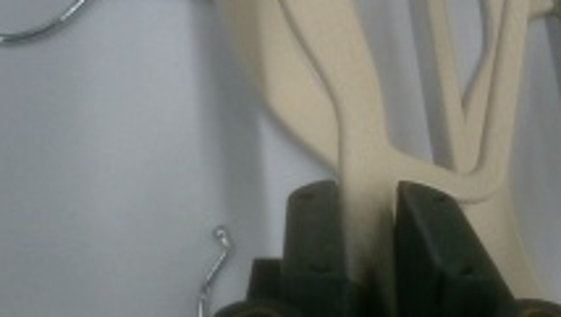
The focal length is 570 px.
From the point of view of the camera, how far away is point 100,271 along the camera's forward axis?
0.16 m

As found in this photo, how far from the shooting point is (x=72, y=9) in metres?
0.17

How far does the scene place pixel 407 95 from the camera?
18.1 centimetres

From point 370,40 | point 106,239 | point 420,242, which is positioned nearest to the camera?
point 420,242

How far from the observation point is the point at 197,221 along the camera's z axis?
16.6cm

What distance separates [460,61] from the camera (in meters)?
0.19

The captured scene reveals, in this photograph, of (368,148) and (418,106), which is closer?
(368,148)

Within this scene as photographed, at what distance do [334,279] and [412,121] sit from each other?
0.12 metres

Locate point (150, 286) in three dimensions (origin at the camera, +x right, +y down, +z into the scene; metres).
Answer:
(-0.036, 0.036, 0.161)

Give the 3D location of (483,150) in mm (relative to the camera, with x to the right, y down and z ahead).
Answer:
(64, -2, 176)

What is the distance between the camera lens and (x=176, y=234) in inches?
6.49

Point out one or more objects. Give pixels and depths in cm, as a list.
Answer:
- chrome hook [11, 37]: 16.9 cm

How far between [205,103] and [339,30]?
81 mm

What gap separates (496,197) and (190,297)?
3.89 inches

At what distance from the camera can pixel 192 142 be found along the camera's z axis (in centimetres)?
17.1

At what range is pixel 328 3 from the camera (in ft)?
0.33

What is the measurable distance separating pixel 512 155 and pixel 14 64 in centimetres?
15.4

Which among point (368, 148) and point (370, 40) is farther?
point (370, 40)
